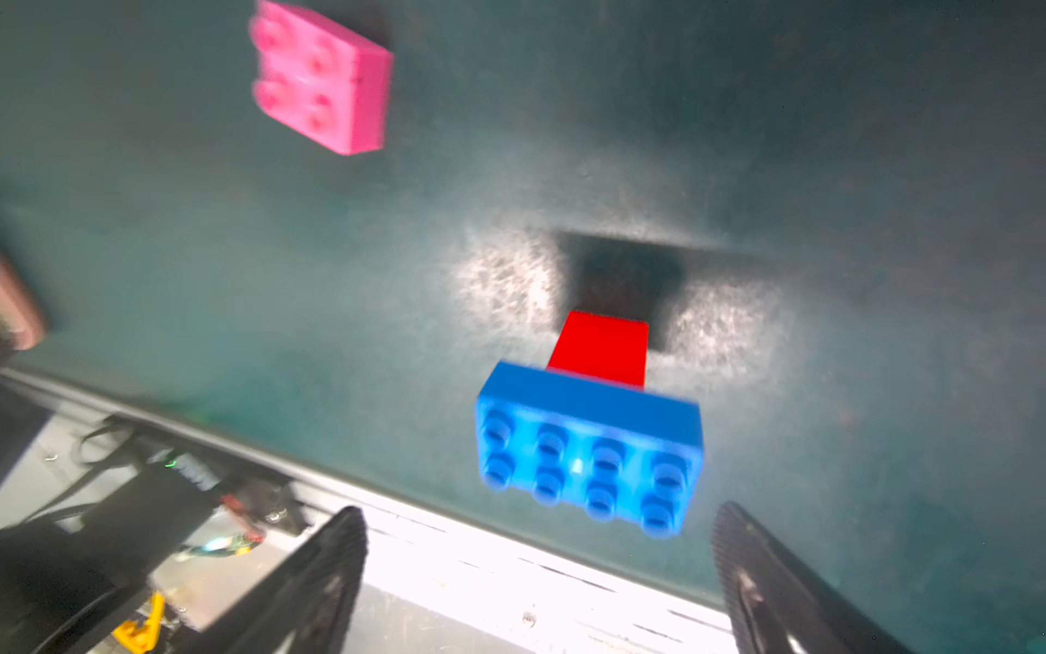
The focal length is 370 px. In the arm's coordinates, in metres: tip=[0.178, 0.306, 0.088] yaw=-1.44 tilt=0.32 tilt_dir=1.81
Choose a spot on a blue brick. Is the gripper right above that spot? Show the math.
Blue brick: pixel (597, 446)
Going straight down, the gripper lands at: (550, 469)
Gap right in the image ≈ 0.013 m
Gap up in the image ≈ 0.011 m
Image right, in the arm's axes = (cos(yaw), sin(yaw)) = (cos(-1.44), sin(-1.44)) = (0.130, -0.991)
Image up, in the arm's axes = (-sin(yaw), cos(yaw)) = (0.991, 0.130)
Move = gap right · image right + gap up · image up = 0.013 · (0.130, -0.991) + 0.011 · (0.991, 0.130) = (0.013, -0.011) m
New position = tip + move = (0.178, 0.306) + (0.013, -0.011) = (0.191, 0.295) m
Length of the move = √(0.013² + (-0.011)²) = 0.017 m
Lined up (within 0.02 m)? 0.017 < 0.02, so yes
